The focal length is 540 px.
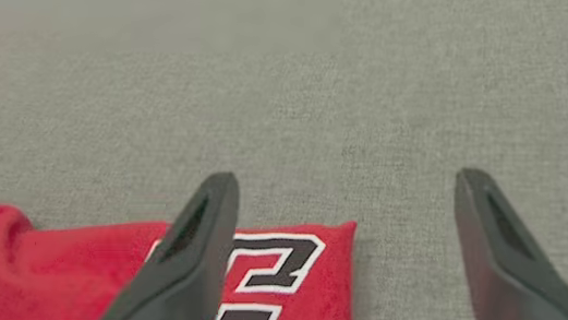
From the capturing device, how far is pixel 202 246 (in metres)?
0.091

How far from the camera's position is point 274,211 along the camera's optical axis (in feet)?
0.811

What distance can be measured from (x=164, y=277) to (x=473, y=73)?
22.3 cm

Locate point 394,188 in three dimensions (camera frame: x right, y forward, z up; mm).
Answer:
(48, 234, -12)

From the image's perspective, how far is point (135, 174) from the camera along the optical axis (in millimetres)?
293

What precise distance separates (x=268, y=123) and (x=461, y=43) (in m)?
0.116

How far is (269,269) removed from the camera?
201 mm

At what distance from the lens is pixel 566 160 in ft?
0.705

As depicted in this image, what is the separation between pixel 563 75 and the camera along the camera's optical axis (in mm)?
246

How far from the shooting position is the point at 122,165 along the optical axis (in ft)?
0.989

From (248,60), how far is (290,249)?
163 millimetres

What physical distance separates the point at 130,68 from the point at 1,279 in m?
0.178

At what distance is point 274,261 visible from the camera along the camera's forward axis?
20.3 centimetres

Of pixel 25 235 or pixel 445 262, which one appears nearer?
pixel 445 262

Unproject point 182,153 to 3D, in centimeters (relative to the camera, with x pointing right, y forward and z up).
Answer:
(-5.3, 29.2, 0.4)

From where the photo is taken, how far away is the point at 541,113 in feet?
0.771

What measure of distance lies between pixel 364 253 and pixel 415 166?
4.7 centimetres

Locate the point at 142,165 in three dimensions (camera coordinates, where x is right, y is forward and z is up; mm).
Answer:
(-75, 296, -2)

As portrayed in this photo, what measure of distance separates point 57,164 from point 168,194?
8.6 centimetres
